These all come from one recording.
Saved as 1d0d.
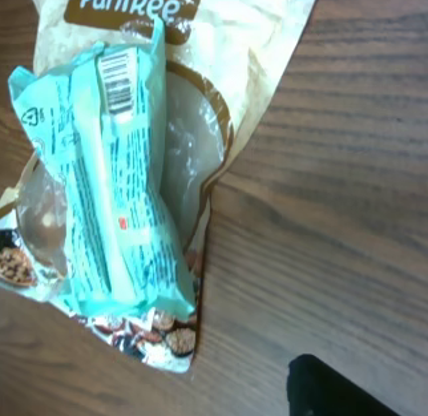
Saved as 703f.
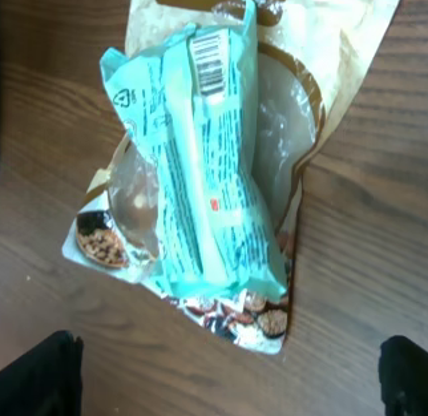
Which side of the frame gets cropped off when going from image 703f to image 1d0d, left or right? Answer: left
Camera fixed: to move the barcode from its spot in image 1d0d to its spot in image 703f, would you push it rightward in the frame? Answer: yes
